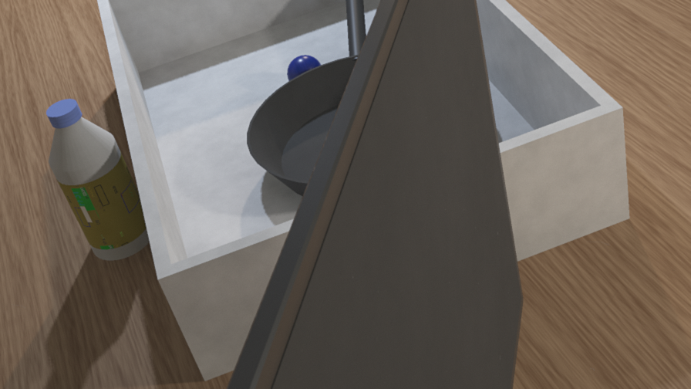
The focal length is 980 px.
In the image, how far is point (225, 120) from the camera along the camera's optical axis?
1.158 m

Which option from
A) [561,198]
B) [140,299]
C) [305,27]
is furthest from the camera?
[305,27]

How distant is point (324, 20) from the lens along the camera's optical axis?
1.301 meters

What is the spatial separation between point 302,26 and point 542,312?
2.049 ft

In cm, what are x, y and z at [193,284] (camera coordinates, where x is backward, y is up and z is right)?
(-77.6, -7.1, -12.0)

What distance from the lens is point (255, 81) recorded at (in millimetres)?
1214

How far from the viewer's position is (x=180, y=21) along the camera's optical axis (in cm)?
128.1

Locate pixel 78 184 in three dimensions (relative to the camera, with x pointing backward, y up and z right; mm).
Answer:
(-938, 10, -255)

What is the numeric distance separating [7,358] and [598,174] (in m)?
0.563

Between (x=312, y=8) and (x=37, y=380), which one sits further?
(x=312, y=8)

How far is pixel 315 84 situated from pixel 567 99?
1.084ft

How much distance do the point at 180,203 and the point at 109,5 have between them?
12.56 inches

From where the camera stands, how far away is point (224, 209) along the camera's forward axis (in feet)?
3.340

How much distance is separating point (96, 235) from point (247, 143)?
180mm

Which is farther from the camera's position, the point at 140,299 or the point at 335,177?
the point at 140,299

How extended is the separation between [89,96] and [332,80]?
362mm

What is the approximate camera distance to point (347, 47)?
1230mm

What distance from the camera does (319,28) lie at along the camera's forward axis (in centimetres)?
128.5

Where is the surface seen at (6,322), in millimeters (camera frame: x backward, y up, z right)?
(-958, -125, -331)

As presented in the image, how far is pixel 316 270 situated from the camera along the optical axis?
298 mm

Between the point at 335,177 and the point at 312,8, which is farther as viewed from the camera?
the point at 312,8

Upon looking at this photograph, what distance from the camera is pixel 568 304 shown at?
812 mm

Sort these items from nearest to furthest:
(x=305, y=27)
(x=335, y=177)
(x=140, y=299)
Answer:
(x=335, y=177) → (x=140, y=299) → (x=305, y=27)
